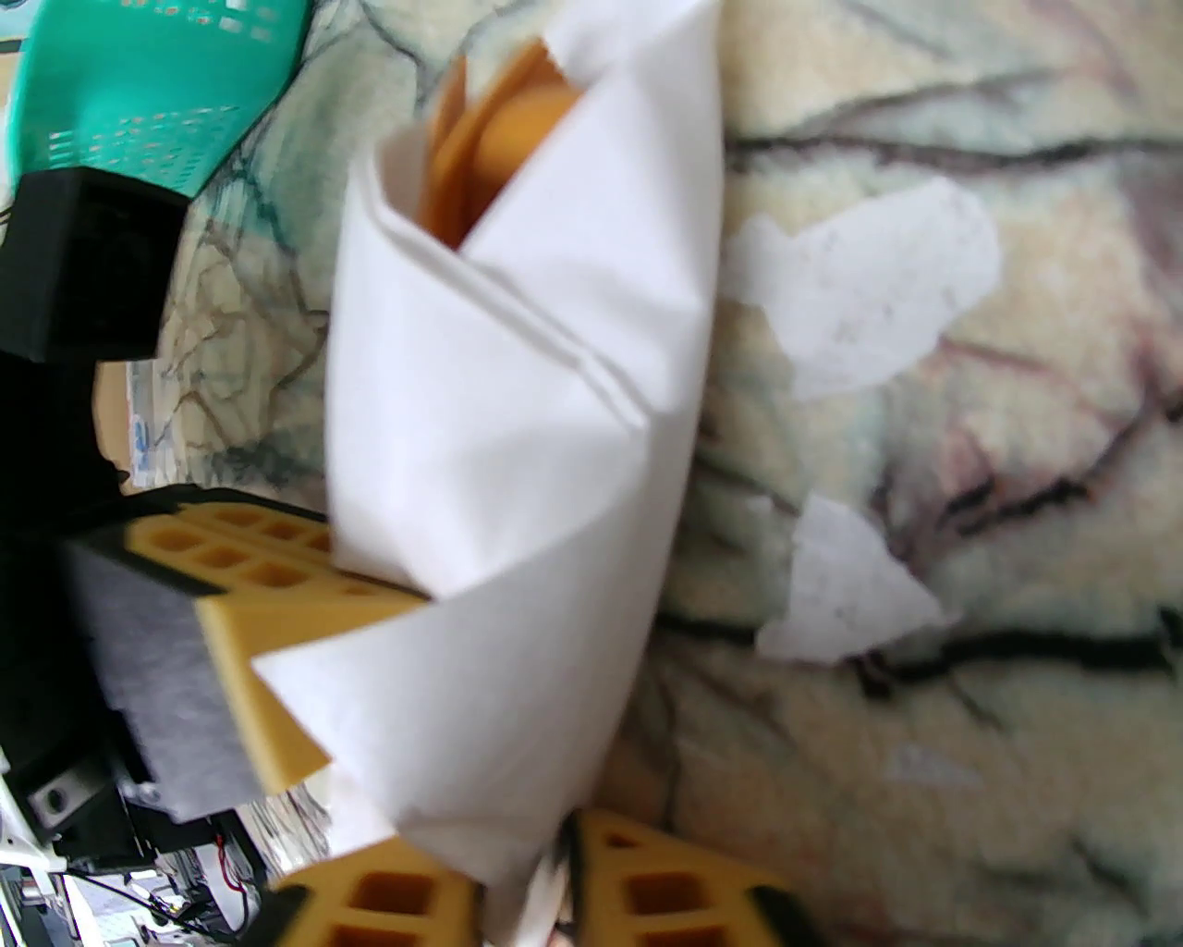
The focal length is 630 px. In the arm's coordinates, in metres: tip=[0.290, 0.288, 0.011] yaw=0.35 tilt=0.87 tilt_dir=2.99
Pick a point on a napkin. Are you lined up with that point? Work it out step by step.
Napkin: at (515, 392)
Where the gripper would land, going straight down: (585, 767)
Offset right in the picture ≈ 0.006 m (measured parallel to the ground, though from here the point appears left of the landing spot)
Offset up in the picture ≈ 0.061 m
Picture right, in the arm's axes = (cos(yaw), sin(yaw)) = (cos(0.35), sin(0.35)) = (0.939, 0.343)
Picture up, in the arm's axes = (-sin(yaw), cos(yaw)) = (-0.343, 0.939)
Move = offset right * picture right + offset up * picture up = 0.006 * (0.939, 0.343) + 0.061 * (-0.343, 0.939) = (-0.015, 0.059) m
Target = tip + move = (0.290, 0.288) + (-0.015, 0.059) = (0.275, 0.347) m
Distance to move = sqrt((-0.015)^2 + 0.059^2) = 0.061 m
Lined up (within 0.02 m)? 0.061 >= 0.02, so no
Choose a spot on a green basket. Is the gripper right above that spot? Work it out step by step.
Green basket: at (145, 90)
Where the gripper would land, going straight down: (585, 767)
Offset right in the picture ≈ -0.135 m
Offset up in the picture ≈ 0.173 m
Picture right, in the arm's axes = (cos(yaw), sin(yaw)) = (cos(0.35), sin(0.35)) = (0.939, 0.343)
Picture up, in the arm's axes = (-sin(yaw), cos(yaw)) = (-0.343, 0.939)
Move = offset right * picture right + offset up * picture up = -0.135 * (0.939, 0.343) + 0.173 * (-0.343, 0.939) = (-0.186, 0.116) m
Target = tip + move = (0.290, 0.288) + (-0.186, 0.116) = (0.104, 0.404) m
Distance to move = sqrt((-0.186)^2 + 0.116^2) = 0.219 m
Lined up (within 0.02 m)? 0.219 >= 0.02, so no
